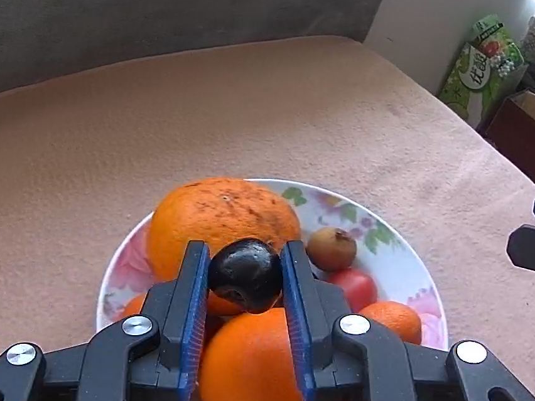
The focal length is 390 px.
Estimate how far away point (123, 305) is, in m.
0.170
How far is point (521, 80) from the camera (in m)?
0.767
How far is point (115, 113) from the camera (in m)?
0.303
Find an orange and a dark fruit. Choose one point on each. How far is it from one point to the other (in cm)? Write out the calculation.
Orange: at (247, 385), depth: about 12.1 cm
Dark fruit: at (244, 272), depth: about 10.6 cm
Gap across the image: about 5.0 cm
Depth gap = 12.1 - 10.6 = 1.5 cm
Total distance = sqrt(gap across the image^2 + depth gap^2) = sqrt(5.0^2 + 1.5^2) = 5.2 cm
